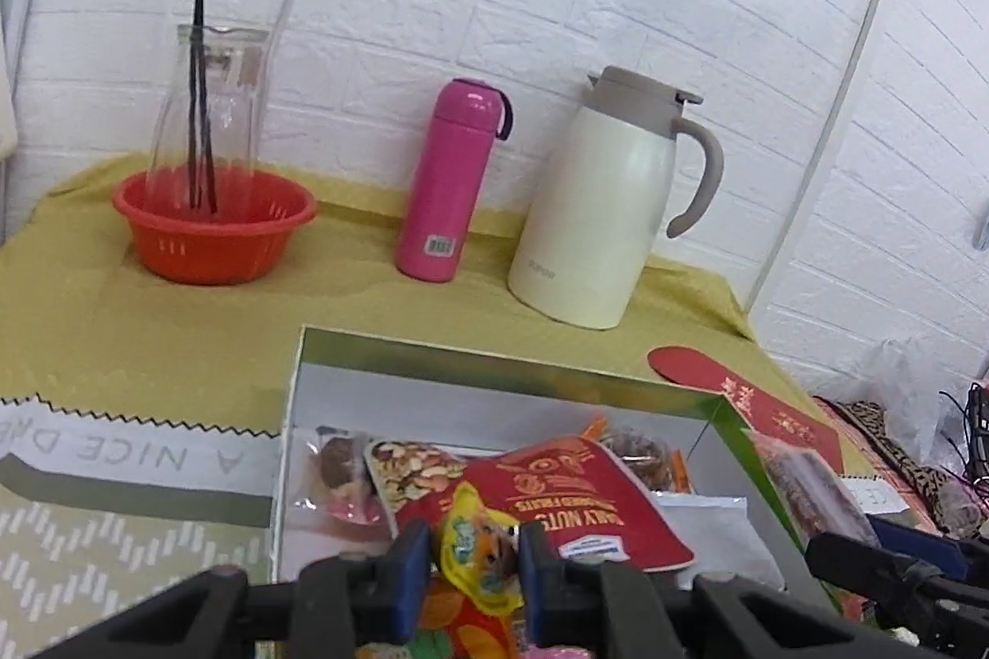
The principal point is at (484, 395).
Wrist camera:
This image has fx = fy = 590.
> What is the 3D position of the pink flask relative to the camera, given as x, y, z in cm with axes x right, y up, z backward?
(-4.3, 19.5, -52.7)
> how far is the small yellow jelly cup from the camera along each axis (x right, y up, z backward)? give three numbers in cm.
(-0.5, -4.2, -15.2)
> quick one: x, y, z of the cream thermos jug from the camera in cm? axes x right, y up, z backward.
(10.3, 17.6, -53.5)
